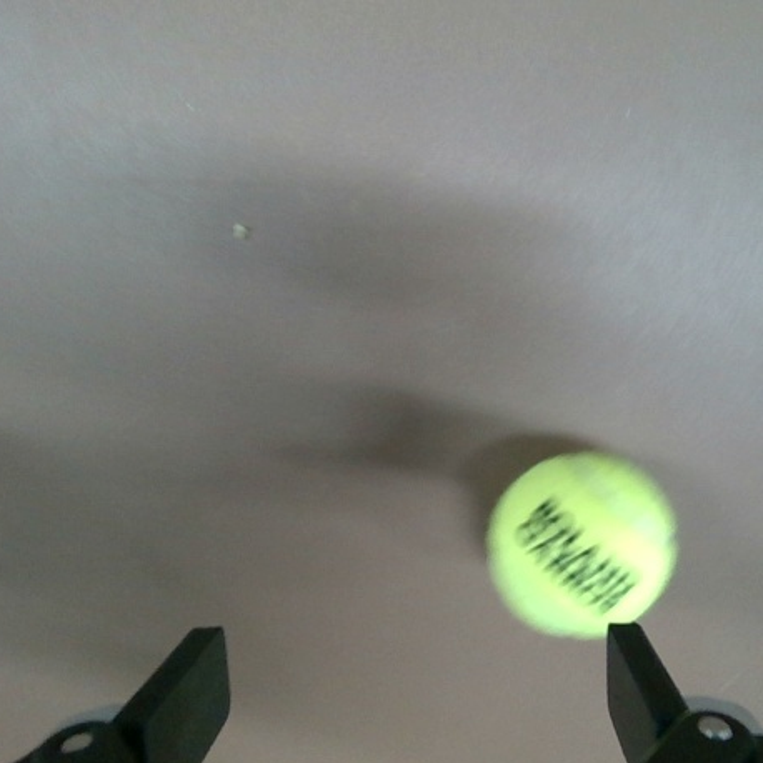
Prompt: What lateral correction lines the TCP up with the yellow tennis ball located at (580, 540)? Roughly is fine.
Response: Something like 5cm to the right.

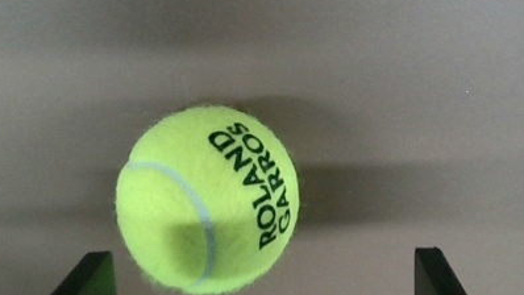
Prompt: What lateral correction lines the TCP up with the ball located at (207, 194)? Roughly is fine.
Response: Something like 2cm to the left.

